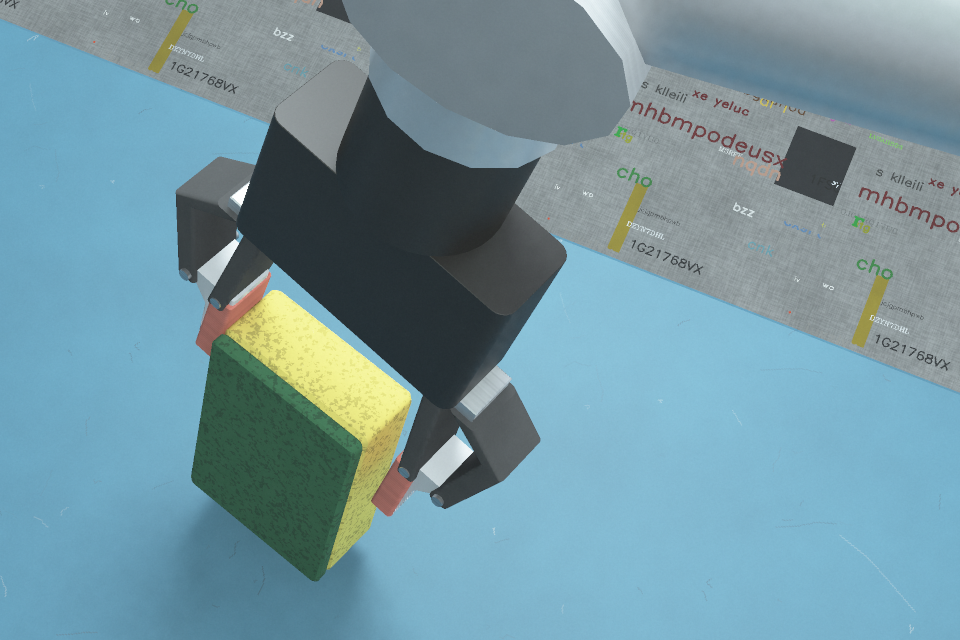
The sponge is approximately 0.080 meters in width.
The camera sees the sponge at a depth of 0.668 meters.
